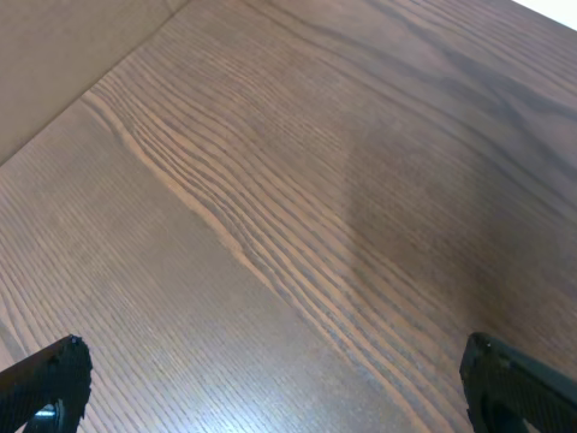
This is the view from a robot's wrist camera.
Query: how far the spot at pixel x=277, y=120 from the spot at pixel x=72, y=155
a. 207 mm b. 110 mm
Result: a
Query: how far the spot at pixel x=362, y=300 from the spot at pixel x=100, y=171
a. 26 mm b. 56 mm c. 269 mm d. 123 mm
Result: c
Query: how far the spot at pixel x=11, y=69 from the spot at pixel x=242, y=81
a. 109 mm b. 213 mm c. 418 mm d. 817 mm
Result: b
